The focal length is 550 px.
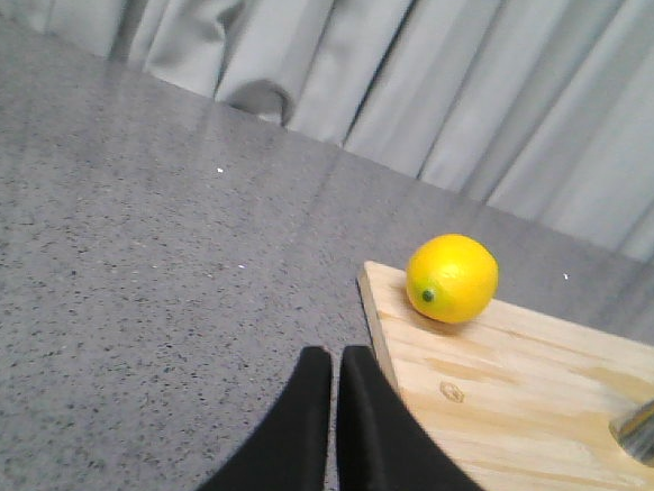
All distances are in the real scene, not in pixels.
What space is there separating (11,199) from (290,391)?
1.134 ft

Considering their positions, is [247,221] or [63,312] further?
[247,221]

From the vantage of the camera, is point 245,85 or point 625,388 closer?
point 625,388

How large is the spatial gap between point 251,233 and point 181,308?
125 millimetres

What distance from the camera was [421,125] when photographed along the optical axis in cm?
74.8

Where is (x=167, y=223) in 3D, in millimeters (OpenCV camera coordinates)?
(-120, -17, 421)

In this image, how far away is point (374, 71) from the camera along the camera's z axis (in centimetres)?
70.4

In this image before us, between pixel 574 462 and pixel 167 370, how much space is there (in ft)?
0.839

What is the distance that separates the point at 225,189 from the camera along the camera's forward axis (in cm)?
50.9

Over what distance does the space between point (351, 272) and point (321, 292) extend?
5.2 centimetres

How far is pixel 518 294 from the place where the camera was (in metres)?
0.585

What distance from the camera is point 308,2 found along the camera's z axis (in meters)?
0.635

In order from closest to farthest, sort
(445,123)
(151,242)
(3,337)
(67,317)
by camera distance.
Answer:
(3,337) < (67,317) < (151,242) < (445,123)

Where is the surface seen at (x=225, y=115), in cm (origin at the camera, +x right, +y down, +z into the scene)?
(-12.3, -15.8, 67.1)

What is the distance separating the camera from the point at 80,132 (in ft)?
1.589

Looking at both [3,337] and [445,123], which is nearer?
[3,337]

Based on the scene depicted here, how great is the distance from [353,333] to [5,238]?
0.755 feet

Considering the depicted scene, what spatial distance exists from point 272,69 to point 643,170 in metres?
0.562

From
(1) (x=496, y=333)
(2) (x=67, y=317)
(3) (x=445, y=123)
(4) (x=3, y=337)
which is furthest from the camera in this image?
(3) (x=445, y=123)

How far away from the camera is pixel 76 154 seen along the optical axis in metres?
0.451

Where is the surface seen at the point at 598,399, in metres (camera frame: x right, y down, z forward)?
(0.210, 0.119, 0.432)

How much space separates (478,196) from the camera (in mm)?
821

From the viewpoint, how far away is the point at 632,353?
533 mm
